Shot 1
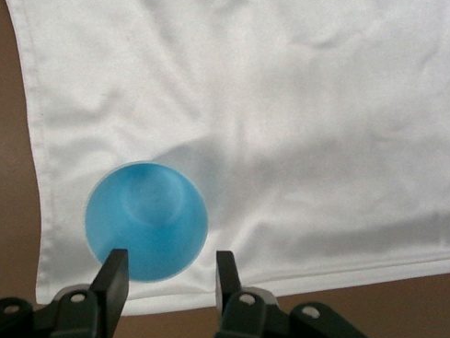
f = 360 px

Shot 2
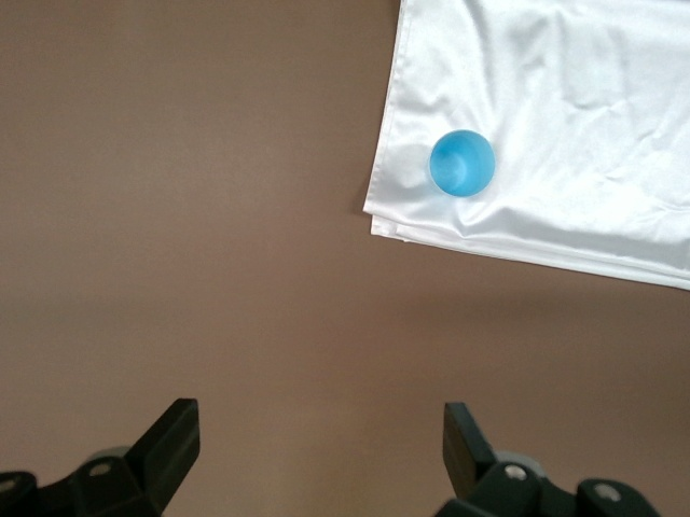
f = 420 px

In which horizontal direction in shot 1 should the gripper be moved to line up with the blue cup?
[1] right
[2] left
[2] left

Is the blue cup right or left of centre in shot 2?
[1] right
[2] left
[1] right

